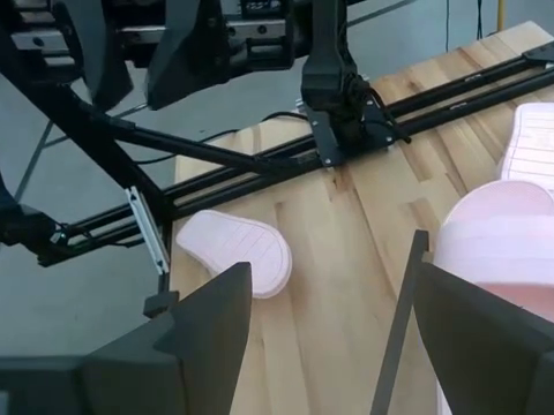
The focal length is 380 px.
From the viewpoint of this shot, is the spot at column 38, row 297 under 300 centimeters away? yes
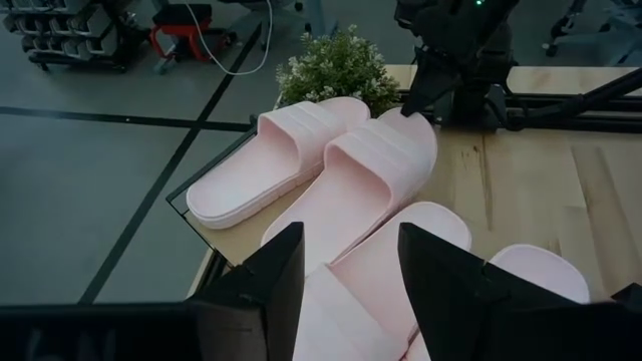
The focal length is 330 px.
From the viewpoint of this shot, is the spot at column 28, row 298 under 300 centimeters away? yes
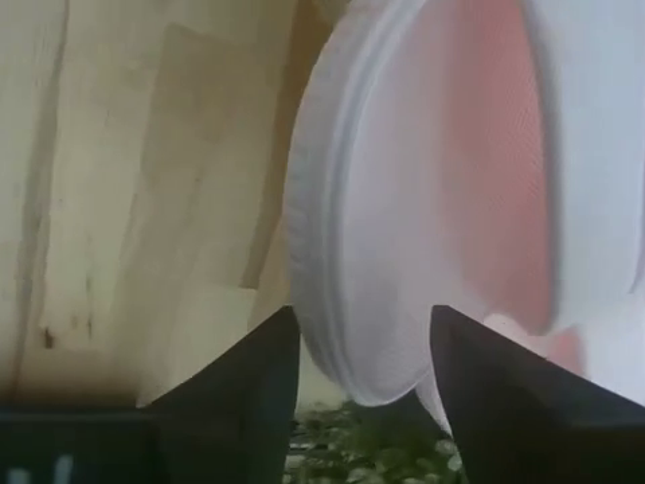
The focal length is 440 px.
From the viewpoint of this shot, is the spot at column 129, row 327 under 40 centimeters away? yes
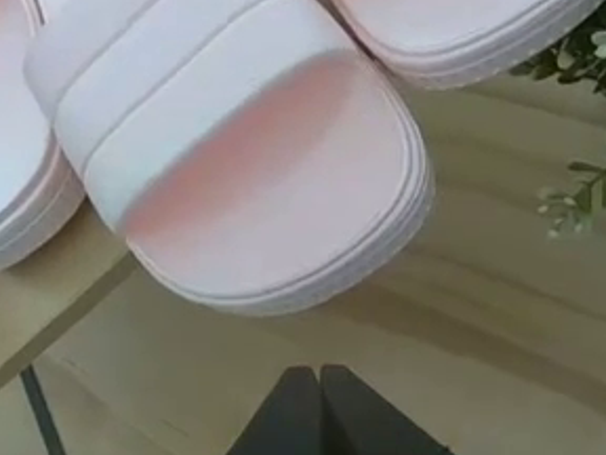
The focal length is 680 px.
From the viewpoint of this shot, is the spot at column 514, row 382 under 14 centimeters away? no
